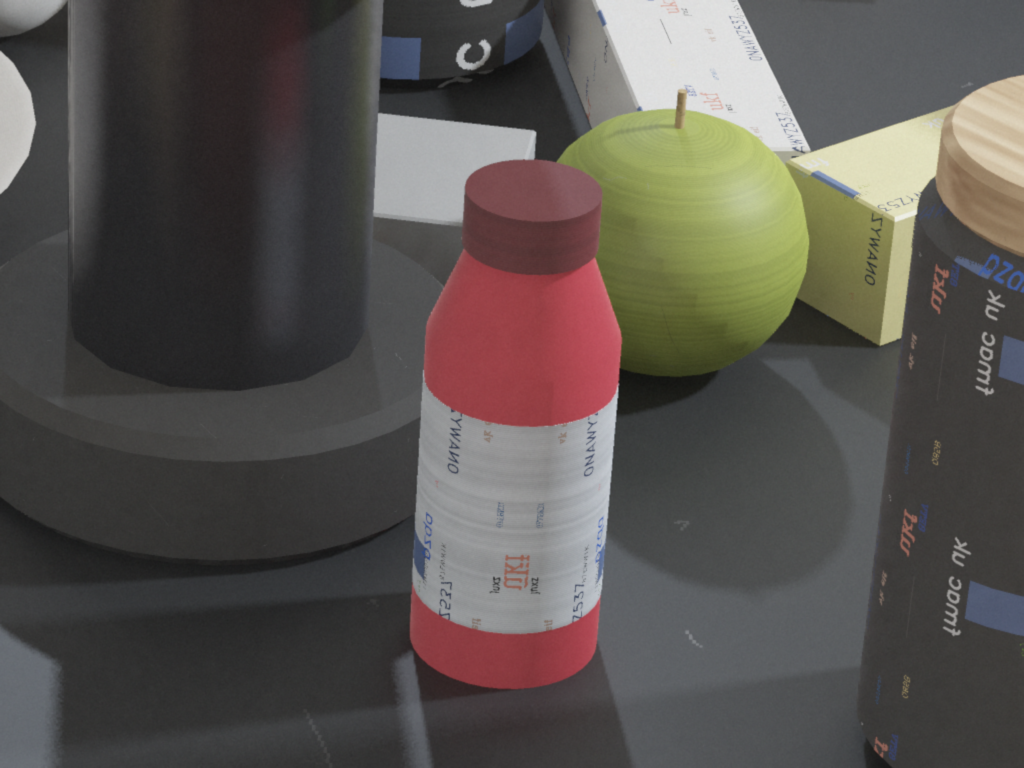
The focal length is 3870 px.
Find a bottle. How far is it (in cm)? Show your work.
Pixel: (516, 435)
Opposite edges: (497, 687), (536, 160)
Size in the image = √((536 − 497)² + (687 − 160)²) = 528 px
True size ≈ 12.1 cm
Distance = focal length × true size ÷ size in the image = 3870 × 12.1 ÷ 528 = 88.7 cm
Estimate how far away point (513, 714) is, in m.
0.869
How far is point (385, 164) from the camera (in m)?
1.053
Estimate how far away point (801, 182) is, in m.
1.034
